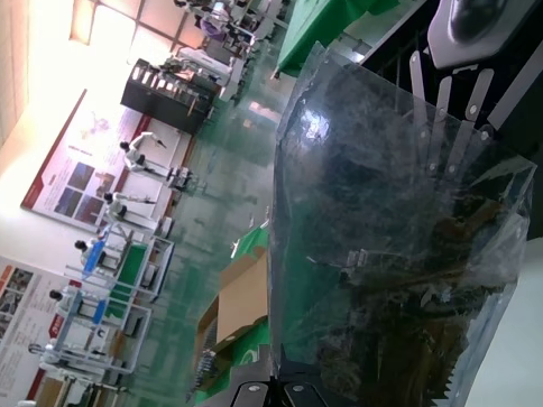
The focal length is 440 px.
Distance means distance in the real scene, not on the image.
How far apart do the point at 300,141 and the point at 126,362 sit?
21.495ft

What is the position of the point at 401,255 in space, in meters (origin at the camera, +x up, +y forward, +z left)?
(-0.022, 0.188, -0.055)

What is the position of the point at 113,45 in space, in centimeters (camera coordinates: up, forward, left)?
(294.3, 800.8, 293.3)

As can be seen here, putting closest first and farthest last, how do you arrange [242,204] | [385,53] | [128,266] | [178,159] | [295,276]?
[295,276] → [385,53] → [242,204] → [128,266] → [178,159]

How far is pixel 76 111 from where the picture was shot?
25.675 feet

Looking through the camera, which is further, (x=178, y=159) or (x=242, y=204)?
(x=178, y=159)

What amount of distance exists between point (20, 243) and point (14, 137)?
190.0 cm

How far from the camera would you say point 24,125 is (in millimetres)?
7468

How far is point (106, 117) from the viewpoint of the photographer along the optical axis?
7.893 metres

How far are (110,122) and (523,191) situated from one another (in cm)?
838.6

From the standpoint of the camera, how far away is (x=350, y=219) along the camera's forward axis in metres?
0.183

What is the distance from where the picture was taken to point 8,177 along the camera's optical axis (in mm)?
7121

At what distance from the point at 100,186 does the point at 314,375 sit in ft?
26.282

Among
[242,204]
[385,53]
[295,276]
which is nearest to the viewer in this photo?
[295,276]

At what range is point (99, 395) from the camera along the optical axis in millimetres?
5779

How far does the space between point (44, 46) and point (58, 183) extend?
232.8 centimetres

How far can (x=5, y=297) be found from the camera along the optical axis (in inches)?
246.22

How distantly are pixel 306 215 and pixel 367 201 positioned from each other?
0.027m

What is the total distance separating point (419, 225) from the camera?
193mm

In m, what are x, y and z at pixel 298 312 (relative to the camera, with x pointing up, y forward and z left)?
(-0.043, 0.177, -0.011)

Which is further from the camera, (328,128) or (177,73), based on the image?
(177,73)

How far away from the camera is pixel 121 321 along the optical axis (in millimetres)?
6133

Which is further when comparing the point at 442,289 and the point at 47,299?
the point at 47,299
